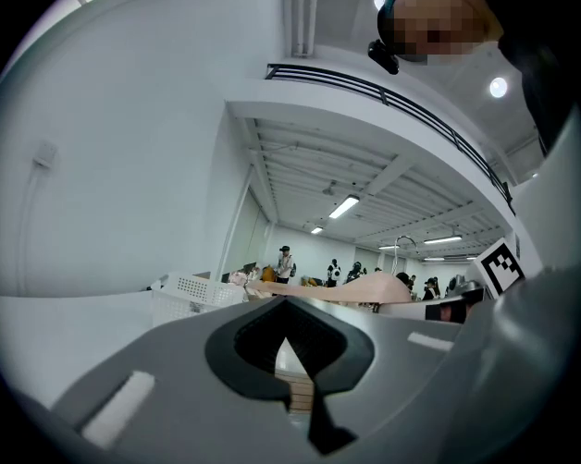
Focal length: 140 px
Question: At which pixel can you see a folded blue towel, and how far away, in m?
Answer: No folded blue towel visible.

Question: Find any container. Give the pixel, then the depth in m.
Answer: (191, 295), 0.56 metres

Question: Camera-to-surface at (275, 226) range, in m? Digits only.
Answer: 5.78

